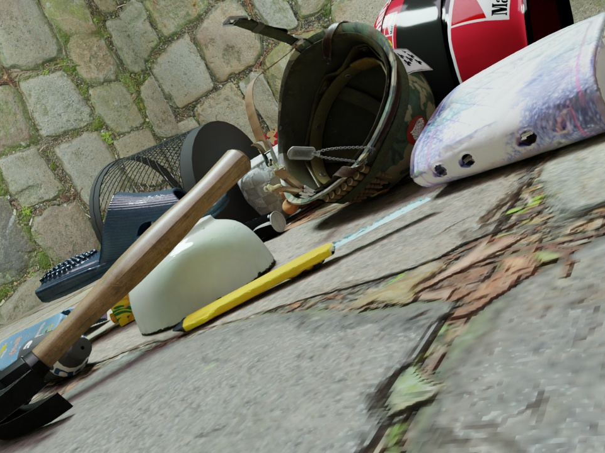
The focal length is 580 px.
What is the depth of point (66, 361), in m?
0.531
